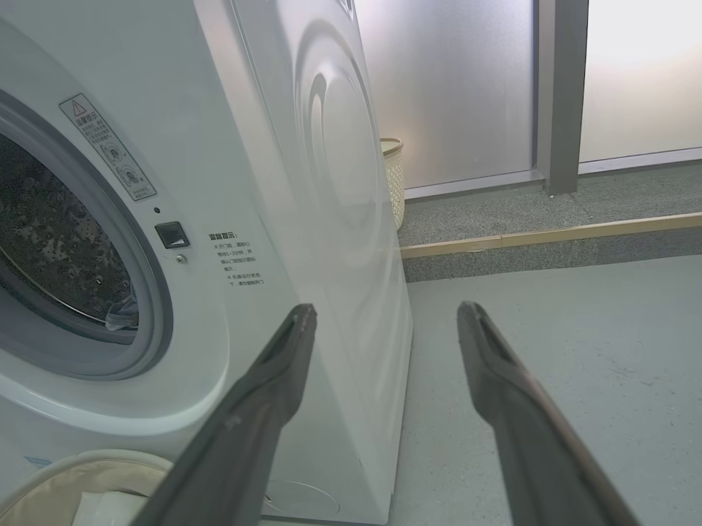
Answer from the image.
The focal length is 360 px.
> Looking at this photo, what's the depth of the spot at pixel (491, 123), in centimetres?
About 112.4 cm
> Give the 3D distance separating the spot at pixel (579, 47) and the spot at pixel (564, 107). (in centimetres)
About 14.9 cm
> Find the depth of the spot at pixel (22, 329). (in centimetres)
About 47.5 cm
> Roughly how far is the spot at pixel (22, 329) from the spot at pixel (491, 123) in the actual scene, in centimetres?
About 120.7 cm
